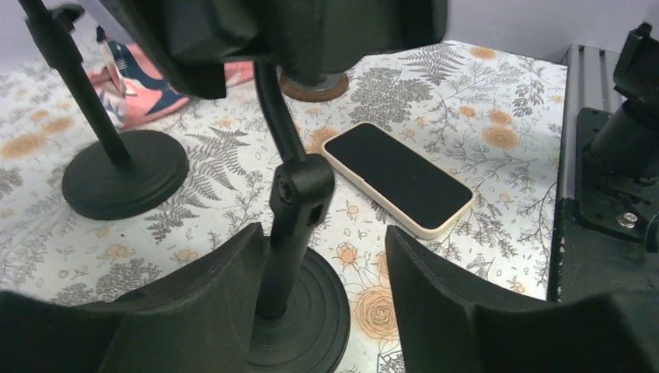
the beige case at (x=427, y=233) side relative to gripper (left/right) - Right
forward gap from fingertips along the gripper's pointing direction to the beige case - 7.1 centimeters
